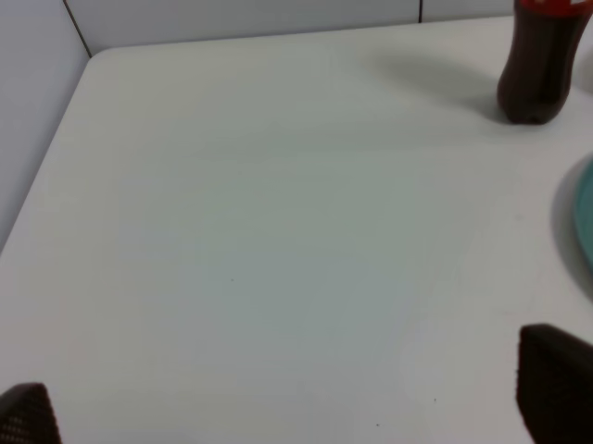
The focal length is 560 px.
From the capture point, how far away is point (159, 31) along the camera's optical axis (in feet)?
2.28

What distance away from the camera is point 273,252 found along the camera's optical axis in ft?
1.50

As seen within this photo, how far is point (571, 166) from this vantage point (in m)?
0.49

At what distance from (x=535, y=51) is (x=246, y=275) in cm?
30.0

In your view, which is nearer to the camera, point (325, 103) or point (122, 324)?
point (122, 324)

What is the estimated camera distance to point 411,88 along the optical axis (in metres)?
0.58

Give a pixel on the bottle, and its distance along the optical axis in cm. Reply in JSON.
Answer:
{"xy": [543, 65], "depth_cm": 47.6}

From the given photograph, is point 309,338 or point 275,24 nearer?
point 309,338

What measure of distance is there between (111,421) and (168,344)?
62mm

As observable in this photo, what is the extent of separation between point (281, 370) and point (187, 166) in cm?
23.6

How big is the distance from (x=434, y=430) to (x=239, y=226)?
0.22 metres

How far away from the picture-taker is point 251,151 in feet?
1.78

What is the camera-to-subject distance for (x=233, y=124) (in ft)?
1.88

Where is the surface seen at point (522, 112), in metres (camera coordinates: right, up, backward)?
(0.205, 0.096, -0.514)

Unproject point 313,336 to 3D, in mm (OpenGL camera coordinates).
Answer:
(13, -84, -401)

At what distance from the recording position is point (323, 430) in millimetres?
357

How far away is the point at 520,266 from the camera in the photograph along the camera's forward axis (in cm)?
42.3

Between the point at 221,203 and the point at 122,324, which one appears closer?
the point at 122,324
